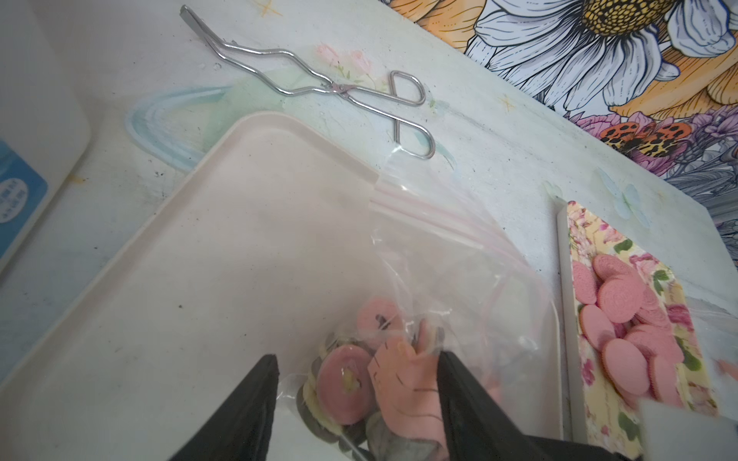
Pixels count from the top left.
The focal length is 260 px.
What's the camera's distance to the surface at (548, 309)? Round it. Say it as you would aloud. Twenty-five centimetres.
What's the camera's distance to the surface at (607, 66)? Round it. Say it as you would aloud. Forty centimetres.
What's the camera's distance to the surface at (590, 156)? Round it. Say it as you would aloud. Forty-two centimetres.
